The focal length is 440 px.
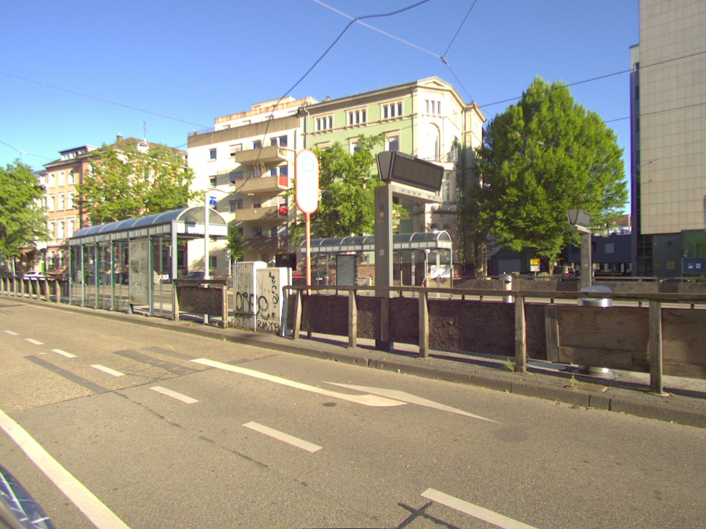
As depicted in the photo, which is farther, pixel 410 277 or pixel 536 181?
pixel 410 277

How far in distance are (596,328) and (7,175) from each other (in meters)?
69.8

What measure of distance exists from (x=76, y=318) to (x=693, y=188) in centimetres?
3833

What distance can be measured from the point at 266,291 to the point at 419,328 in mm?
3687

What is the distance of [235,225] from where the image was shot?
44.6 m

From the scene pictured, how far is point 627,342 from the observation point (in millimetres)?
4807

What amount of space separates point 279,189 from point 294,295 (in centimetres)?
3324

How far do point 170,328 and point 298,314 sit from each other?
3.96 meters

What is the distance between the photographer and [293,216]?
4118 cm

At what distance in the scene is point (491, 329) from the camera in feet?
19.1

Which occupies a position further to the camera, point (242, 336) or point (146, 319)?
point (146, 319)

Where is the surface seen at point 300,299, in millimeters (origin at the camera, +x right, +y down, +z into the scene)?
(-988, 634, 8329)

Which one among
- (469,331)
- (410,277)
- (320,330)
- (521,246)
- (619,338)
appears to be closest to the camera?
(619,338)

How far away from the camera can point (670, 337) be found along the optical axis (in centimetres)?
452

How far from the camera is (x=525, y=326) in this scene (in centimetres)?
546

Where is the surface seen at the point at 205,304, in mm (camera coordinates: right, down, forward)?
(-3508, 930, 10464)

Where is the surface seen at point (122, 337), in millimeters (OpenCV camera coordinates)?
(-4985, 1547, 9545)

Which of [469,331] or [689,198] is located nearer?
[469,331]

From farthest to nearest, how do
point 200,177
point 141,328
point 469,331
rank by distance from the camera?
point 200,177
point 141,328
point 469,331

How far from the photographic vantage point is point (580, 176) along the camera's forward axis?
29775 mm

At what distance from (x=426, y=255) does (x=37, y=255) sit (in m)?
63.5

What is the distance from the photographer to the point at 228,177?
45.1 meters

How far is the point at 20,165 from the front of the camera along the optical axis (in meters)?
57.0
